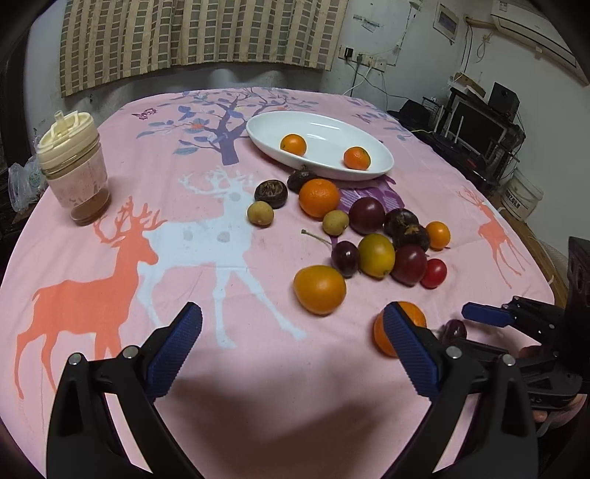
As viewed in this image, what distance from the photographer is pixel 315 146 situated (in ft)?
1.233

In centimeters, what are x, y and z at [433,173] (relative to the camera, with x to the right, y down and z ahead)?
(31.0, -15.1, 41.1)

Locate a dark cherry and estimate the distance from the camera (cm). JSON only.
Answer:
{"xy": [455, 329], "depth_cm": 15.2}

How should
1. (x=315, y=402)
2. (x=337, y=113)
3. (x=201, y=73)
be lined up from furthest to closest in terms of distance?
(x=201, y=73) > (x=337, y=113) > (x=315, y=402)

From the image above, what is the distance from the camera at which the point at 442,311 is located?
186 mm

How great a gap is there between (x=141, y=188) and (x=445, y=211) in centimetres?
45.9

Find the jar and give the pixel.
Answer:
(72, 173)

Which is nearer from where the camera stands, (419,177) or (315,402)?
(315,402)

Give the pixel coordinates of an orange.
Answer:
(412, 313)

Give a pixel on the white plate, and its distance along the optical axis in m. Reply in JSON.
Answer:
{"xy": [319, 146], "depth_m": 0.382}

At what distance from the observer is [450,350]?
2.45 inches

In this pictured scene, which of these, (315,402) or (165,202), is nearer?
(315,402)

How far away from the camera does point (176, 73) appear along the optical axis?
0.770 m

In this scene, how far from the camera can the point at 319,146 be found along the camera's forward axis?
38.2 centimetres

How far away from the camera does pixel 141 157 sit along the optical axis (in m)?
0.284

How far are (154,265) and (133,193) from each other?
124 mm

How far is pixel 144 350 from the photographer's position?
6.6cm

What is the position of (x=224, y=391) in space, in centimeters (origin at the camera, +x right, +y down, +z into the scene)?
(-4.5, 9.9, 12.2)

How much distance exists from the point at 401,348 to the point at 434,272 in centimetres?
14.6

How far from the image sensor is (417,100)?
119.5 cm

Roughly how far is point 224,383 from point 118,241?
172mm
